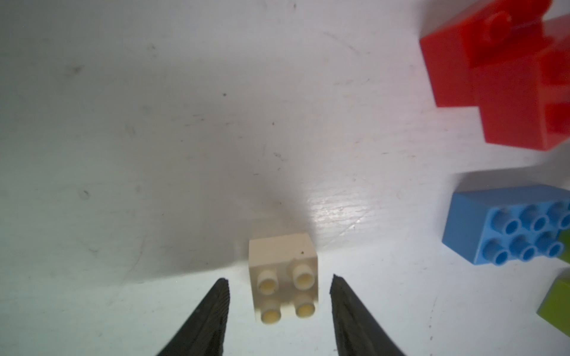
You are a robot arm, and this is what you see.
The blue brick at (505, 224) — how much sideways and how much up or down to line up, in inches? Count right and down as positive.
+4.2, -1.0
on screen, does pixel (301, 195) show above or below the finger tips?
above
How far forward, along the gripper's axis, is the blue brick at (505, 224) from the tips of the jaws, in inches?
0.5
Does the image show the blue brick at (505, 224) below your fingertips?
no
